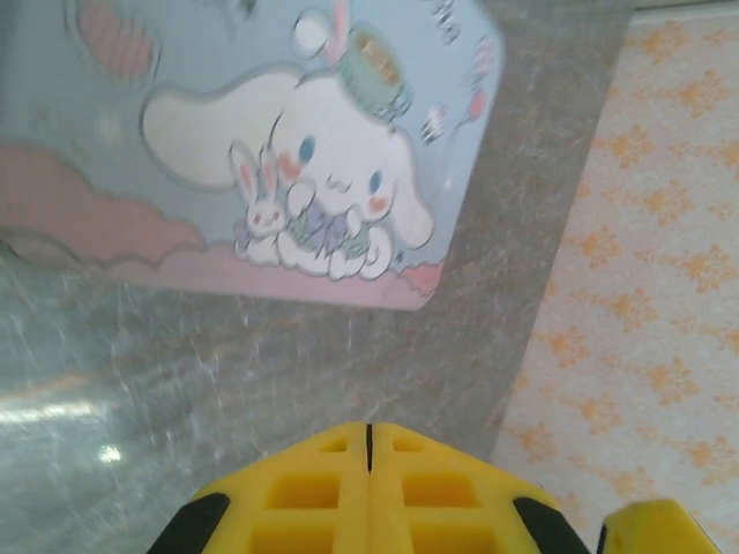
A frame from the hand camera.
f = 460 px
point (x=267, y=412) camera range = 0.261 m.
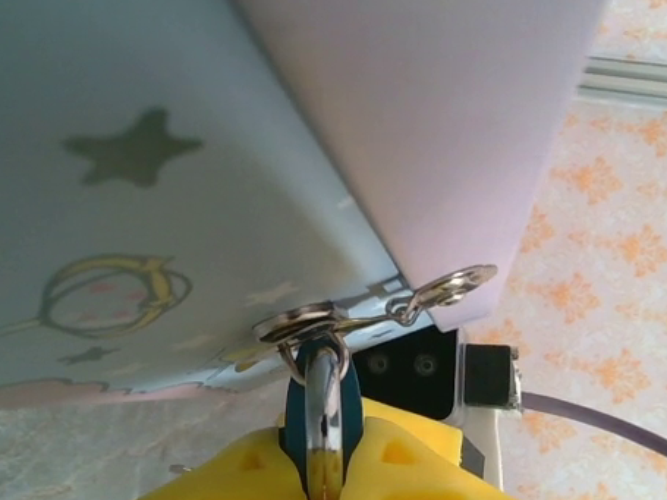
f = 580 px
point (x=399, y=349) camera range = 0.217 m.
